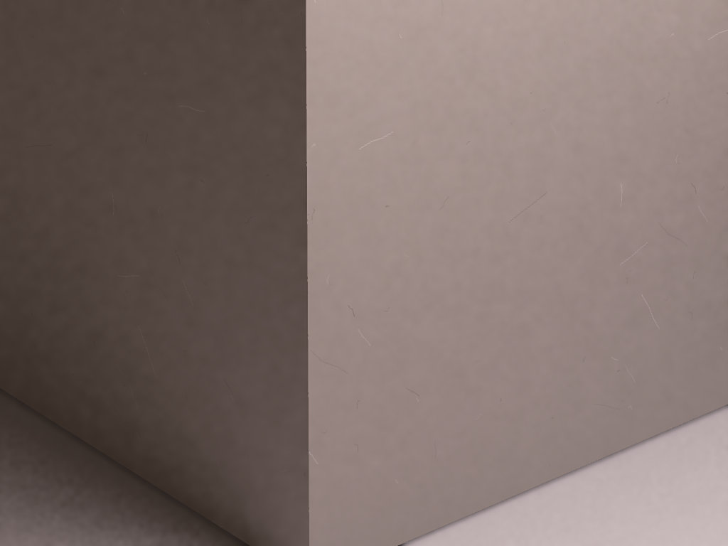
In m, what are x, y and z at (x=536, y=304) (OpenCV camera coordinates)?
(0.051, 0.009, 0.820)

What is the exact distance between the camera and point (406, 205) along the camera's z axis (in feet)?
2.527

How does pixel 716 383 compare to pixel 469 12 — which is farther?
pixel 716 383

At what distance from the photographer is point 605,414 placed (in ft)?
2.814

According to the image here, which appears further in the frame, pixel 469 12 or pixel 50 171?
pixel 50 171

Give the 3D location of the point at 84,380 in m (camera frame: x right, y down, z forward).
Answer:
(-0.087, 0.034, 0.862)

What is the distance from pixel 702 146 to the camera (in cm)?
84.6

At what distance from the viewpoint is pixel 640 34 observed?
2.661 ft

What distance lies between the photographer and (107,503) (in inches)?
33.01

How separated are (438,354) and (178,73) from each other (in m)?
0.111

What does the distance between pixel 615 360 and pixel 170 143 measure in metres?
0.160

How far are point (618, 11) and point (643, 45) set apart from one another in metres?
0.017

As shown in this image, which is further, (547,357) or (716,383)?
(716,383)

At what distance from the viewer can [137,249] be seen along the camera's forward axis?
81.8 centimetres

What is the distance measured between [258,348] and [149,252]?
0.173 feet

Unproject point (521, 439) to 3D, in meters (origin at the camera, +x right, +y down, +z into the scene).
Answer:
(0.048, 0.050, 0.835)

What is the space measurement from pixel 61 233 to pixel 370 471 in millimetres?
129

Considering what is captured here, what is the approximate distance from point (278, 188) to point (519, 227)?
85mm

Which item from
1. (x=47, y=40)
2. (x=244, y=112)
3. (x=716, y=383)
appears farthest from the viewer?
(x=716, y=383)

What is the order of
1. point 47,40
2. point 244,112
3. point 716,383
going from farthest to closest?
point 716,383 → point 47,40 → point 244,112

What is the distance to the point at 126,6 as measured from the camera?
30.99 inches

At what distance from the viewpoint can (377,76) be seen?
0.747m

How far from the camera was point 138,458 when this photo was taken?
33.46 inches
